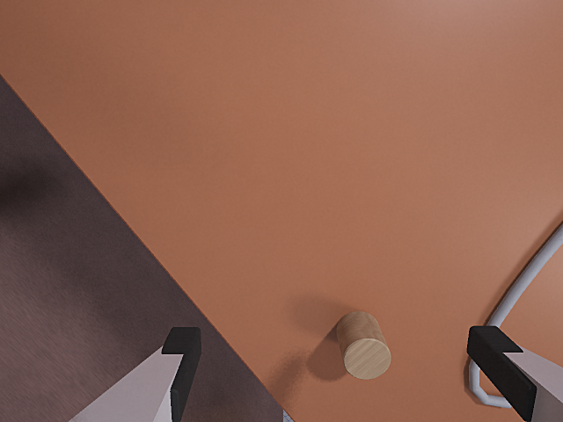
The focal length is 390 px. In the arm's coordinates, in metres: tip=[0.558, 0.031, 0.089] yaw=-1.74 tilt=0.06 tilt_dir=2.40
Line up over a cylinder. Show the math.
Cylinder: pixel (362, 345)
Where the gripper would land: (314, 241)
Gap right in the picture ≈ 0.028 m
Gap up in the picture ≈ -0.053 m
Picture right, in the arm's axes = (cos(yaw), sin(yaw)) = (cos(-1.74), sin(-1.74)) = (-0.168, -0.986)
Picture up, in the arm's axes = (-sin(yaw), cos(yaw)) = (0.986, -0.168)
Move = gap right * picture right + gap up * picture up = 0.028 * (-0.168, -0.986) + (-0.053) * (0.986, -0.168) = (-0.057, -0.019) m
Goal = tip + move = (0.558, 0.031) + (-0.057, -0.019) = (0.501, 0.012) m
Length of the move = sqrt((-0.057)^2 + (-0.019)^2) = 0.060 m
Already lined up (within 0.02 m)? 0.060 >= 0.02, so no
